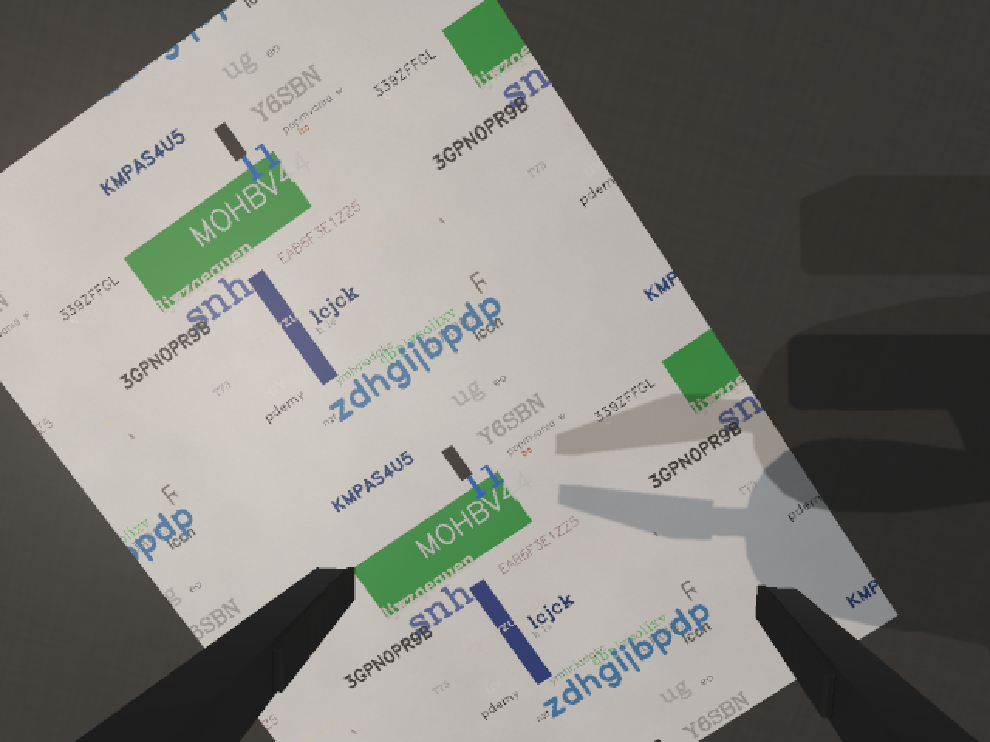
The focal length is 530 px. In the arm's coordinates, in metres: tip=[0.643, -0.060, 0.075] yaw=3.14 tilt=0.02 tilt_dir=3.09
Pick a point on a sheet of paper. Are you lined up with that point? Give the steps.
Sheet of paper: at (396, 382)
Going straight down, the gripper lands at: (554, 474)
Error right in the picture: about -0.055 m
Error up in the picture: about 0.030 m
Picture right, in the arm's axes = (cos(yaw), sin(yaw)) = (cos(3.14), sin(3.14)) = (-1.000, 0.002)
Picture up, in the arm's axes = (-sin(yaw), cos(yaw)) = (-0.002, -1.000)
Move = error right * picture right + error up * picture up = -0.055 * (-1.000, 0.002) + 0.030 * (-0.002, -1.000) = (0.055, -0.030) m
New position = tip + move = (0.643, -0.060) + (0.055, -0.030) = (0.698, -0.090) m
Distance to move = sqrt(0.055^2 + (-0.030)^2) = 0.063 m
Lined up (within 0.02 m)? 0.063 >= 0.02, so no
